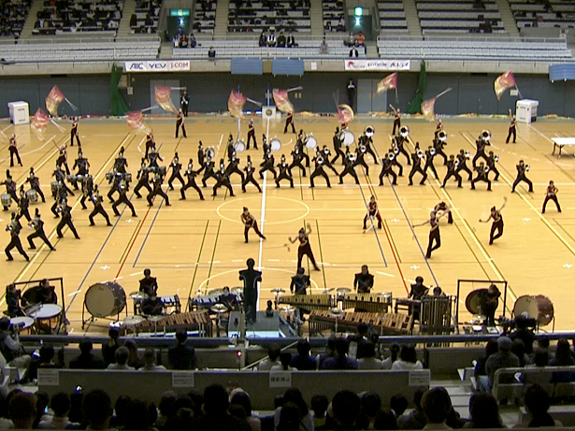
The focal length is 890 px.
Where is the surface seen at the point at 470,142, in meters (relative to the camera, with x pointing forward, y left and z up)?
(40.96, -8.37, 3.33)

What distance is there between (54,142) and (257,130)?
32.4 feet

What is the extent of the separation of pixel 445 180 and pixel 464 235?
5922mm

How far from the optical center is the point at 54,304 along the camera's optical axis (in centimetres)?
1800

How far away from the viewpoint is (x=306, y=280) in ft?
69.2

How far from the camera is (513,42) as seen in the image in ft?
166

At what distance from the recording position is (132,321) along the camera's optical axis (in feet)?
56.0

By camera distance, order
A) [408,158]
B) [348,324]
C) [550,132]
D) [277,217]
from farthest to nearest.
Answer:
[550,132]
[408,158]
[277,217]
[348,324]

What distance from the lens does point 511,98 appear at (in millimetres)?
49763

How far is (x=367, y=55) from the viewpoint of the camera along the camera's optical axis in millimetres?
50050

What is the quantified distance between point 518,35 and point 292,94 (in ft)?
44.5

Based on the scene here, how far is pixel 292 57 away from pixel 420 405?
139 feet

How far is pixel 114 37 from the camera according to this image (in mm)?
51149

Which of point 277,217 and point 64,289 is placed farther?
point 277,217

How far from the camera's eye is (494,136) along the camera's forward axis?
42.6 m

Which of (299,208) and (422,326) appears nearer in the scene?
(422,326)

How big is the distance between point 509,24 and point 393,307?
119 ft

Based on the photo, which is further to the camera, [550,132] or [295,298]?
[550,132]

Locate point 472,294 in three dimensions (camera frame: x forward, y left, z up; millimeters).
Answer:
(17908, -3695, -1588)

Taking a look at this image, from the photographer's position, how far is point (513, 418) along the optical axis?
1075 centimetres

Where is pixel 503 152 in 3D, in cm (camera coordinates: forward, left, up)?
(3868, -930, 270)

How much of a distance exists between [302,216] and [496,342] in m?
16.8

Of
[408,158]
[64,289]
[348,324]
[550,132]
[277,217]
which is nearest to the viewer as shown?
[348,324]
